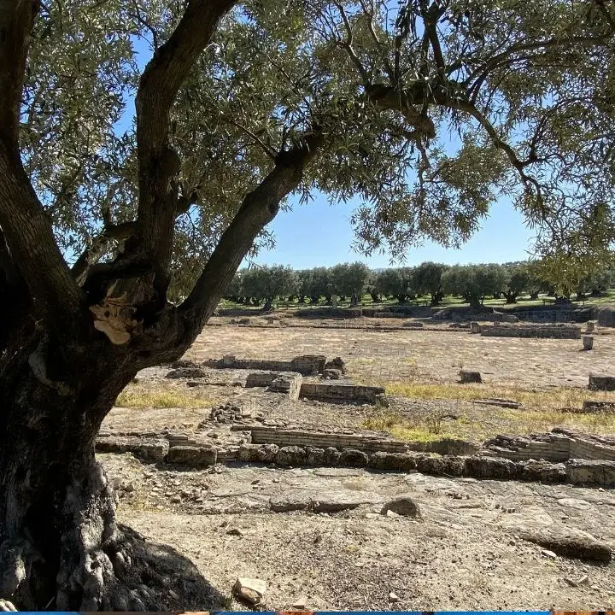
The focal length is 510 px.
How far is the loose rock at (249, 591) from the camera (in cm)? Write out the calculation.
Opposite edges: (232, 589), (266, 589)
Actual size ≈ 30.5 cm
Apparent size = 266 − 232 = 34 px
Depth = focal length × actual size ÷ apparent size = 510 × 30.5 ÷ 34 = 457.5 cm
